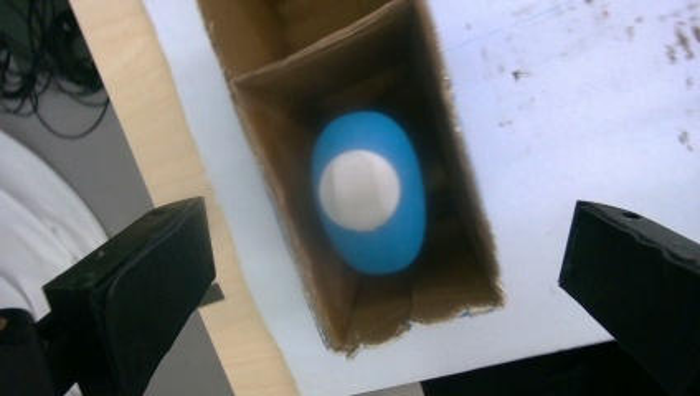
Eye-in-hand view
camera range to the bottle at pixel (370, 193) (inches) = 6
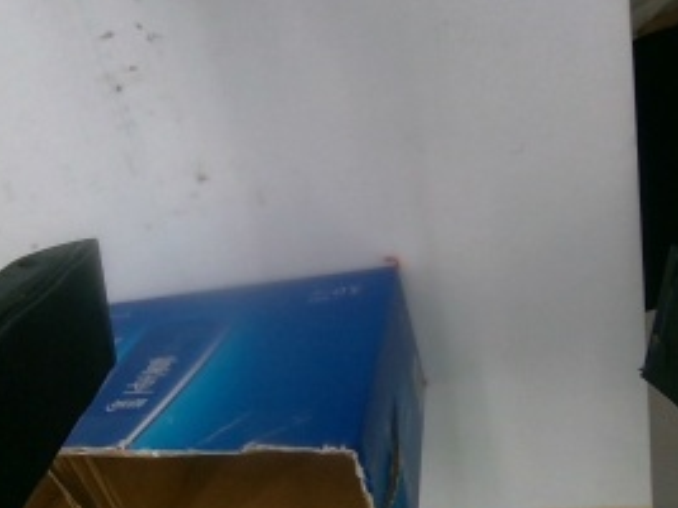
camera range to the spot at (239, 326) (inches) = 13
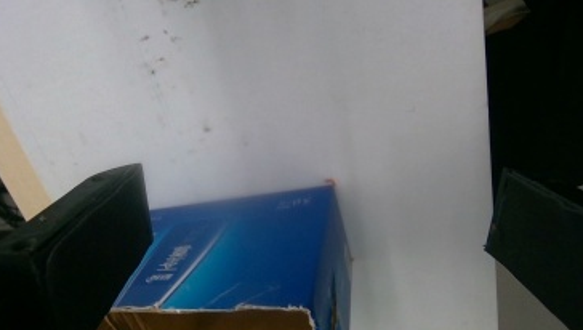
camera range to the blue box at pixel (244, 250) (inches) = 11
